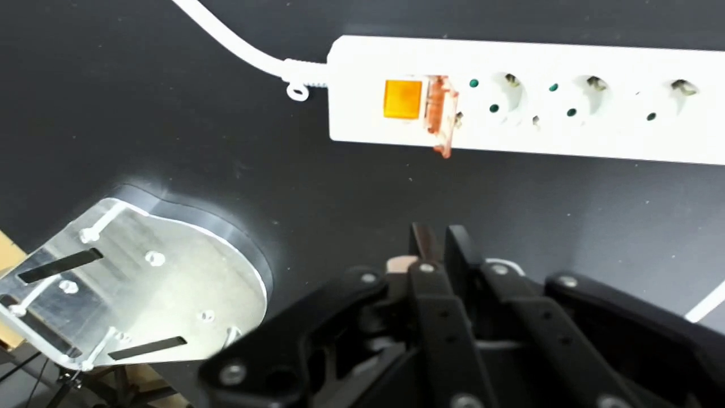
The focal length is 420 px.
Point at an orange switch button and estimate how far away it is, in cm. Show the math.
Pixel: (403, 100)
Edges: (401, 119), (402, 80)
Span in the image = sqrt((402 - 401)^2 + (119 - 80)^2) = 39 px
Physical span ≈ 2.0 cm
Distance = focal length * physical span / span in the image = 420 * 2.0 / 39 = 21.5 cm
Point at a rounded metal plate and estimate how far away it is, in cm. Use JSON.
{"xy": [170, 283], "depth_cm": 34.5}
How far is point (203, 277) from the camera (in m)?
0.338
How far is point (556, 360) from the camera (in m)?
0.081
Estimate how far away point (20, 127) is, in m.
0.297
